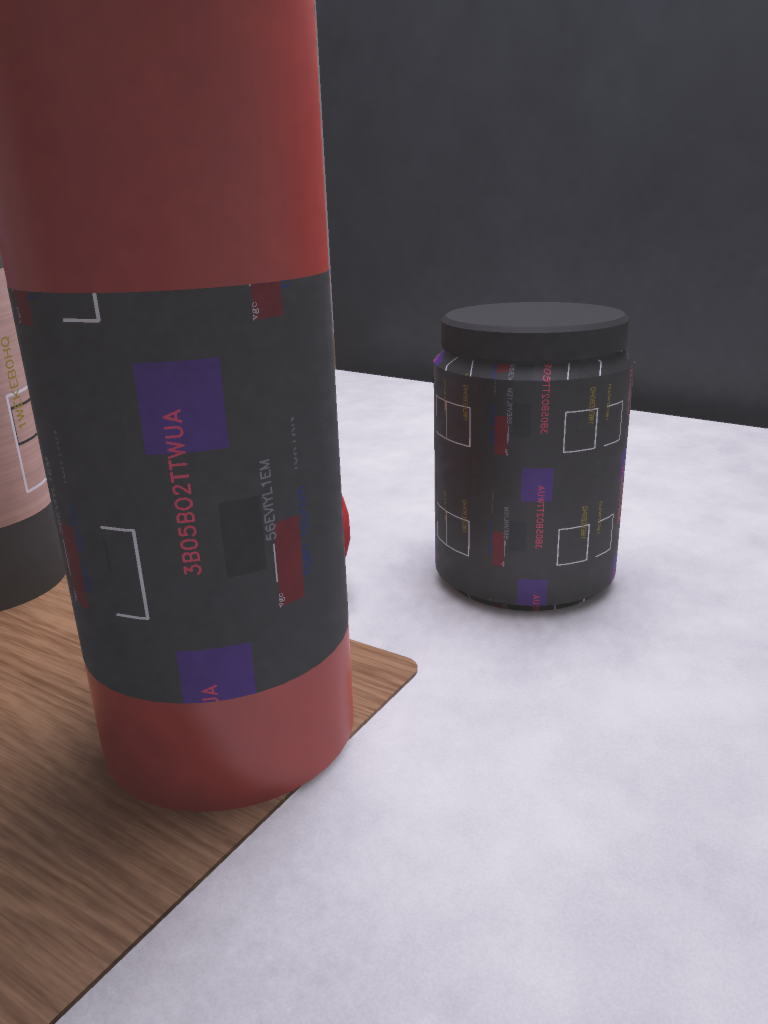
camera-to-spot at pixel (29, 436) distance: 36 cm
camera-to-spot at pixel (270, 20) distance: 18 cm
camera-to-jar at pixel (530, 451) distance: 32 cm
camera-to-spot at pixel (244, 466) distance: 21 cm
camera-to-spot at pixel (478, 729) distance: 28 cm
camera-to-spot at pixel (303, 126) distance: 20 cm
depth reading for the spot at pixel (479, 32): 68 cm
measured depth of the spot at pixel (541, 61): 66 cm
